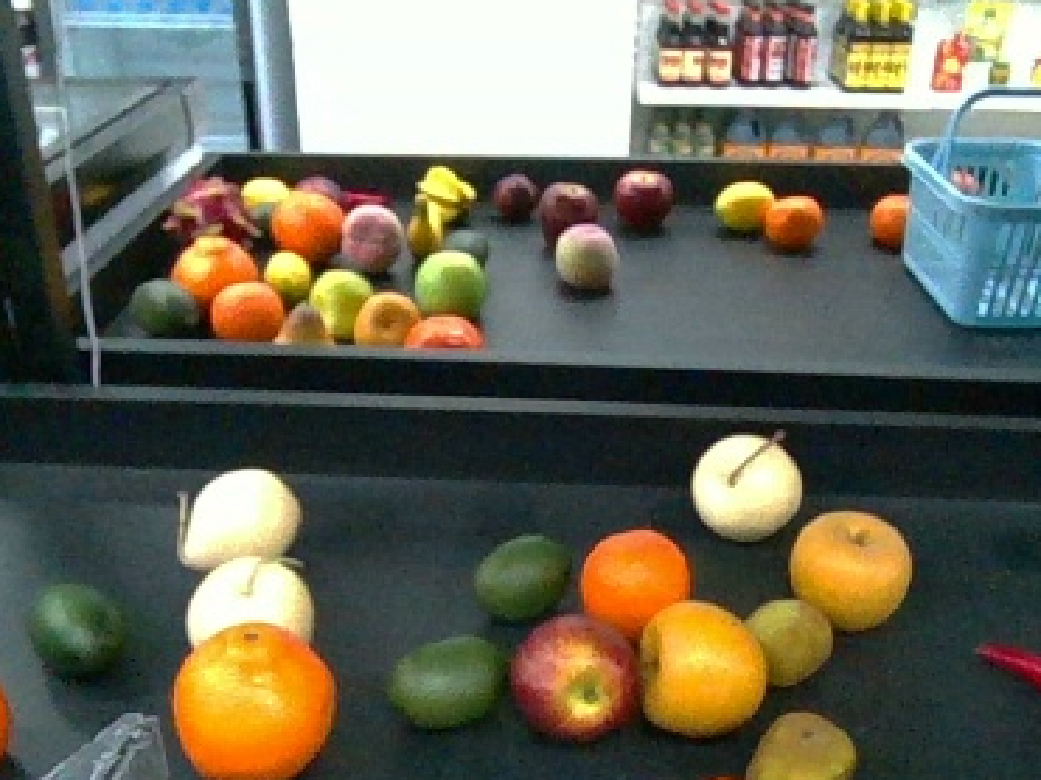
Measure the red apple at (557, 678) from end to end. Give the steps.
True span ≈ 8.0 cm
Edge pixels: (509, 678), (638, 678)
Span in pixels = 638 - 509 = 129 px
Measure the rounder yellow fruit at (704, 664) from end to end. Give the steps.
True span ≈ 8.4 cm
Edge pixels: (704, 601), (704, 736)
Span in pixels = 736 - 601 = 135 px
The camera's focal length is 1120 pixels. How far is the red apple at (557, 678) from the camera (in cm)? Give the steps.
Depth = focal length · true span / span in pixels = 1120 · 8.0 / 129 = 69.5 cm
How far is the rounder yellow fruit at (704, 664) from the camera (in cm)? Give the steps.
Depth = focal length · true span / span in pixels = 1120 · 8.4 / 135 = 69.7 cm
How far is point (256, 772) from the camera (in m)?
0.64
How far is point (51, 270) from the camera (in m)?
1.00
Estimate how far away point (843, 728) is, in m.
0.72
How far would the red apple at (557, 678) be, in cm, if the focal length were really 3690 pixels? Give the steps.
Depth = focal length · true span / span in pixels = 3690 · 8.0 / 129 = 228.8 cm
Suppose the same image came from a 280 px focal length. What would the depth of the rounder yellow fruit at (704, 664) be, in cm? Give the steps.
Depth = focal length · true span / span in pixels = 280 · 8.4 / 135 = 17.4 cm
